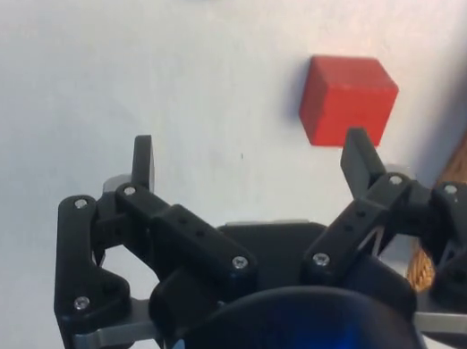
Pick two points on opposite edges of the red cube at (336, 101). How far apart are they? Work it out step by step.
Actual span ~ 6.8 cm
Opposite edges: (302, 100), (394, 104)
Apparent span = sqrt((394 - 302)**2 + (104 - 100)**2) = 92 px
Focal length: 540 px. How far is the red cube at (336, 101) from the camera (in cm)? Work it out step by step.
Distance = focal length * actual span / apparent span = 540 * 6.8 / 92 = 39.9 cm
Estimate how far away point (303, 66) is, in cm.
40.9
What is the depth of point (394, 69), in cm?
41.4
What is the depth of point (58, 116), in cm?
42.8
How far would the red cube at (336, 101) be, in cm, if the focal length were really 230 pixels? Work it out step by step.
Distance = focal length * actual span / apparent span = 230 * 6.8 / 92 = 17.0 cm
